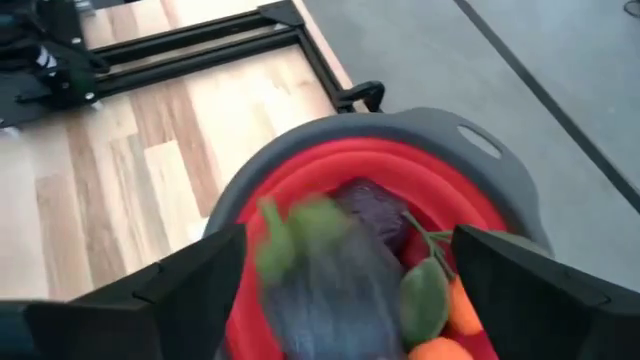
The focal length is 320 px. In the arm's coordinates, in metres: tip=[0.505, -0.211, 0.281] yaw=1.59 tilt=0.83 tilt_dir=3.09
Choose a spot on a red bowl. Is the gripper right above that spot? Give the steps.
Red bowl: pixel (447, 201)
Going straight down, the gripper lands at: (332, 272)
Offset right in the picture ~ 0.085 m
Offset up in the picture ~ 0.055 m
Picture right, in the arm's axes = (cos(yaw), sin(yaw)) = (cos(1.59), sin(1.59)) = (-0.019, 1.000)
Picture up, in the arm's axes = (-sin(yaw), cos(yaw)) = (-1.000, -0.019)
Move = offset right * picture right + offset up * picture up = 0.085 * (-0.019, 1.000) + 0.055 * (-1.000, -0.019) = (-0.057, 0.084) m
New position = tip + move = (0.505, -0.211) + (-0.057, 0.084) = (0.448, -0.127) m
Distance to move = sqrt((-0.057)**2 + 0.084**2) = 0.102 m
Lined up (within 0.02 m)? 0.102 >= 0.02, so no
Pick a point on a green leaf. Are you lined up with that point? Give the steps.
Green leaf: pixel (423, 285)
Going straight down, the gripper lands at: (332, 272)
Offset right in the picture ~ 0.053 m
Offset up in the picture ~ -0.004 m
Picture right, in the arm's axes = (cos(yaw), sin(yaw)) = (cos(1.59), sin(1.59)) = (-0.019, 1.000)
Picture up, in the arm's axes = (-sin(yaw), cos(yaw)) = (-1.000, -0.019)
Move = offset right * picture right + offset up * picture up = 0.053 * (-0.019, 1.000) + (-0.004) * (-1.000, -0.019) = (0.003, 0.053) m
New position = tip + move = (0.505, -0.211) + (0.003, 0.053) = (0.508, -0.158) m
Distance to move = sqrt(0.003**2 + 0.053**2) = 0.053 m
Lined up (within 0.02 m)? 0.053 >= 0.02, so no
